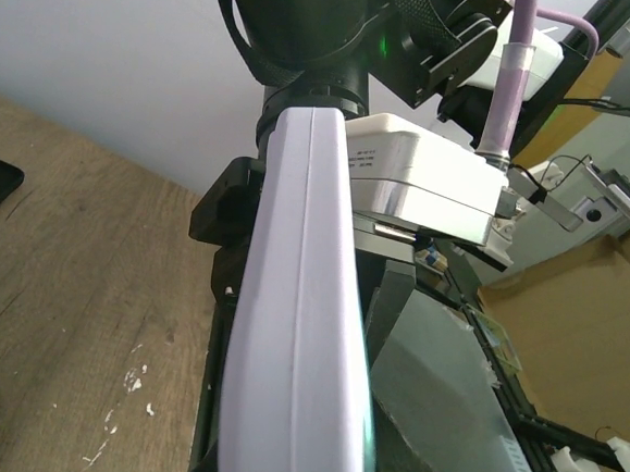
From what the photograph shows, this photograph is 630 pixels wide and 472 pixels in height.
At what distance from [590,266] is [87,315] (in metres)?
3.533

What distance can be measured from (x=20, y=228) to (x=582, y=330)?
3392 mm

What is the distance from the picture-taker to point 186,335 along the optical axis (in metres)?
0.476

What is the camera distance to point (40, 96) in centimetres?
65.9

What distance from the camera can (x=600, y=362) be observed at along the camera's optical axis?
278.5cm

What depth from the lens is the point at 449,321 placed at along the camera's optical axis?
0.898 m

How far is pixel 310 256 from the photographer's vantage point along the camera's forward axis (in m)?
0.066

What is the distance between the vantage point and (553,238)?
327.4 centimetres

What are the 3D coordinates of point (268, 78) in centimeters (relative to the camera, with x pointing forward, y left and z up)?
(21.4, 2.4, 7.9)

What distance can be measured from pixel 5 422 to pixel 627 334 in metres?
3.379

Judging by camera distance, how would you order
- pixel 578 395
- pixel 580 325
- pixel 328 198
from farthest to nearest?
pixel 580 325 > pixel 578 395 > pixel 328 198

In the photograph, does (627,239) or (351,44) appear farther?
(627,239)

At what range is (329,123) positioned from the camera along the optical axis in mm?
98

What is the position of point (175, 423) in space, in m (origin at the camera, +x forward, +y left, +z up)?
(0.390, 0.131, -0.176)

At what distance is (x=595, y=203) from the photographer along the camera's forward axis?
0.773 m

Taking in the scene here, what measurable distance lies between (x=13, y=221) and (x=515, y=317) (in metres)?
3.599

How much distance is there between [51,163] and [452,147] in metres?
0.594

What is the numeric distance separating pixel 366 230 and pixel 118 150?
65.7 cm

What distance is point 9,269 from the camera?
411 mm

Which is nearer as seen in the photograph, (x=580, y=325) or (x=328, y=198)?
(x=328, y=198)

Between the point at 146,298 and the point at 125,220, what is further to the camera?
the point at 125,220

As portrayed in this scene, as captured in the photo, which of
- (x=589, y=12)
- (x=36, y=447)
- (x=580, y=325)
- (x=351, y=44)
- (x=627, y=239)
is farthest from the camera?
(x=627, y=239)

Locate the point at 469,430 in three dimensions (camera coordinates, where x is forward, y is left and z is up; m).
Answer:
(0.647, -0.237, -0.299)
